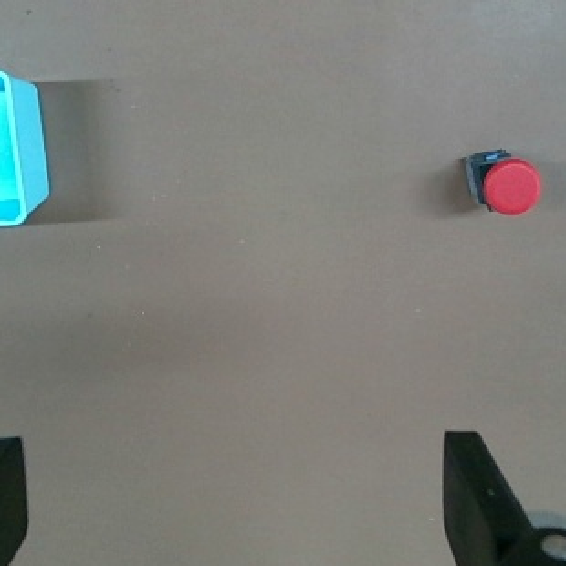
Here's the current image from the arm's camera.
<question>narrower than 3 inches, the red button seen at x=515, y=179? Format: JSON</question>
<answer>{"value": true}</answer>
